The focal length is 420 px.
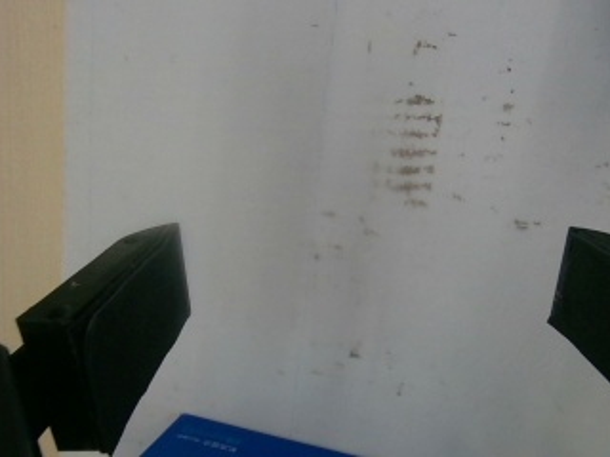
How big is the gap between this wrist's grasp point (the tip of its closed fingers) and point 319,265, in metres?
0.183

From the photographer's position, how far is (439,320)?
0.279 m

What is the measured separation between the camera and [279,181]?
29.3 cm

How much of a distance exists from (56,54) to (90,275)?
13.57 inches

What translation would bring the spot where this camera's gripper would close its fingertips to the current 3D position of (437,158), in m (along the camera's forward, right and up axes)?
(0.153, 0.070, 0.053)

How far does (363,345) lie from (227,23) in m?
0.244

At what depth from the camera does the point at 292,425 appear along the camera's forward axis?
1.040 feet

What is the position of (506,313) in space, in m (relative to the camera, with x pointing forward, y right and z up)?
(0.268, 0.134, -0.057)

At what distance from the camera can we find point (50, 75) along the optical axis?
346mm

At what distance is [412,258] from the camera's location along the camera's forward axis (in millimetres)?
278

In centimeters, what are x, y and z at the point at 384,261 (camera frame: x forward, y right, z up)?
(28.3, 5.5, -2.3)

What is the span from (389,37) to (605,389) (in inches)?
10.65

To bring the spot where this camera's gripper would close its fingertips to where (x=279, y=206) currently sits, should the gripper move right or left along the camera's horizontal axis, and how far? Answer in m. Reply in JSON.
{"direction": "left", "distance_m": 0.034}

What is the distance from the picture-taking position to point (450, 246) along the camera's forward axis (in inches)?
10.67

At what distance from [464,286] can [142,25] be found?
0.291 meters

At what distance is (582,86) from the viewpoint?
24.0 centimetres

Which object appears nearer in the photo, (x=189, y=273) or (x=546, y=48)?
(x=546, y=48)

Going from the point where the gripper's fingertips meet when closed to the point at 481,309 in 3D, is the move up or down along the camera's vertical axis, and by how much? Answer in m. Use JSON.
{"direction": "down", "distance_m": 0.047}

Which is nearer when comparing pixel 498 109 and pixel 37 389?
pixel 37 389

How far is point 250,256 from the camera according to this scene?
30.6cm

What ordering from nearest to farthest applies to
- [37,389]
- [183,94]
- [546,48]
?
[37,389] → [546,48] → [183,94]

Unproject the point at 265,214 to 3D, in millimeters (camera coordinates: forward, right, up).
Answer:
(299, -27, 10)

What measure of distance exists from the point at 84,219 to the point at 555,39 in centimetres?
35.5

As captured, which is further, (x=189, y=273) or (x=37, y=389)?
(x=189, y=273)

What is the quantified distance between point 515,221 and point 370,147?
0.106 m

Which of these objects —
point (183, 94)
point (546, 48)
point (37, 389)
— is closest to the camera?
point (37, 389)

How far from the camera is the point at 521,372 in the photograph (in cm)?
27.1
